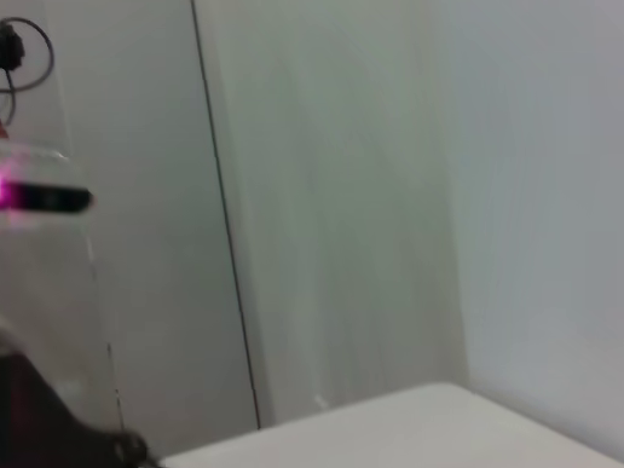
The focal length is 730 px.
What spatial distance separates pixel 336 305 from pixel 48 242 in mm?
923

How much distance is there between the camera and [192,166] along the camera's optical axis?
2.005 meters

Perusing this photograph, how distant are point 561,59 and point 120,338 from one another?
169.7 cm

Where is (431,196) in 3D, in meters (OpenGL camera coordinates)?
(0.173, 0.055, -1.060)

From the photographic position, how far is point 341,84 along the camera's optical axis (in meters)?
1.251

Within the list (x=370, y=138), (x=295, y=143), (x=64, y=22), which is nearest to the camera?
(x=370, y=138)

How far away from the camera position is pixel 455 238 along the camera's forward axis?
802 mm

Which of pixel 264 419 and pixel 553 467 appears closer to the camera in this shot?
pixel 553 467

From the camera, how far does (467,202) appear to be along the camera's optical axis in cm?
76.5

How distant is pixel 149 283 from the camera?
2047 millimetres

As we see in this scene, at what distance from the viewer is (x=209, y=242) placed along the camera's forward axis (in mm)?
2056

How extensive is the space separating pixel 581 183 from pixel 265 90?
1.065 m

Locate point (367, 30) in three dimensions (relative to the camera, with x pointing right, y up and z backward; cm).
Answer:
(8.6, 31.7, -113.6)

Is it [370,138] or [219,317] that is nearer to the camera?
[370,138]

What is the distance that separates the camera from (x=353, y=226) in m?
1.314

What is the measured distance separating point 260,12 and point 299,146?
0.300 meters

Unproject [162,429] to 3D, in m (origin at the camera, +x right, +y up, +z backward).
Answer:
(-0.429, -0.563, -2.142)

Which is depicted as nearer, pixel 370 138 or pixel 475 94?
pixel 475 94

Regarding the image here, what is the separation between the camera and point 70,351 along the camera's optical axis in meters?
2.057

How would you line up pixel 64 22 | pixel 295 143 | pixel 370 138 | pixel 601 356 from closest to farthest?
1. pixel 601 356
2. pixel 370 138
3. pixel 295 143
4. pixel 64 22

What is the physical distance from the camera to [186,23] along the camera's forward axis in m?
1.930

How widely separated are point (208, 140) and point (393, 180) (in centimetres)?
95.8

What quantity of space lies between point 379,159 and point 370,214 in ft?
0.360
